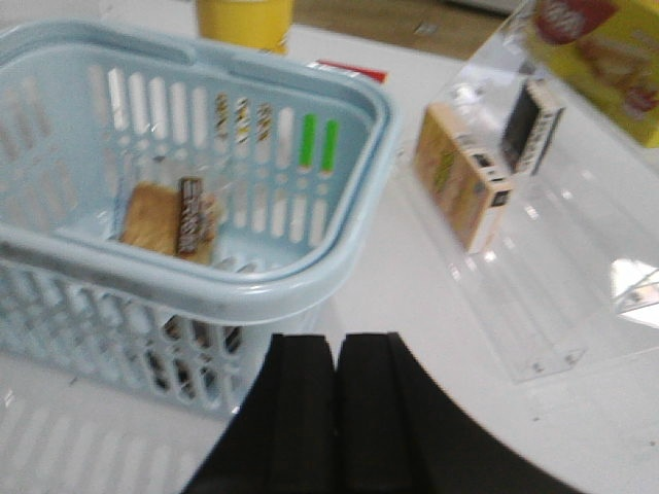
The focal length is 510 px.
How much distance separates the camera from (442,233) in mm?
543

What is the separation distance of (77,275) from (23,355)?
202mm

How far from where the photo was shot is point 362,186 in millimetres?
289

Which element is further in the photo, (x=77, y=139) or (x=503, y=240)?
(x=503, y=240)

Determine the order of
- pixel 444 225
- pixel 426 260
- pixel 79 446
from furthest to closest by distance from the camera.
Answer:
pixel 444 225 → pixel 426 260 → pixel 79 446

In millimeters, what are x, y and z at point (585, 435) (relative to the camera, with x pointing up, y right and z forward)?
(-152, 197, 388)

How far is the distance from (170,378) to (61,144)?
24.1cm

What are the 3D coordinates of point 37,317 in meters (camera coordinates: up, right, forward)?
(-0.054, -0.187, 0.332)

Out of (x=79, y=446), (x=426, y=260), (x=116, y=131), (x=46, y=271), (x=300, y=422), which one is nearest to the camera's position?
(x=300, y=422)

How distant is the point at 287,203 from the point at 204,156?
0.275 feet

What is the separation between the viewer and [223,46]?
393 millimetres

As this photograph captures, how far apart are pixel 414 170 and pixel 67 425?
1.411ft

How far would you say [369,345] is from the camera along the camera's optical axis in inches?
4.28

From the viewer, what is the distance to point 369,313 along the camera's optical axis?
0.457m

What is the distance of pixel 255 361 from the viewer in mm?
298

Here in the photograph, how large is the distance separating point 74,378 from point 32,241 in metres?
0.194

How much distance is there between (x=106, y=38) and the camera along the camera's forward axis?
40.7 centimetres

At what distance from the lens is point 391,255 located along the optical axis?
513 millimetres

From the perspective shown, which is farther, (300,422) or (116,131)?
(116,131)

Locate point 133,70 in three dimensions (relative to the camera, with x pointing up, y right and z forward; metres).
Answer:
(0.133, -0.156, 0.412)

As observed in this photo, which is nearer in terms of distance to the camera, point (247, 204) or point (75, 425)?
point (75, 425)

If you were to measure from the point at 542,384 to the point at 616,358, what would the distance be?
8.0 centimetres

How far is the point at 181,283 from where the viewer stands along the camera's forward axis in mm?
226
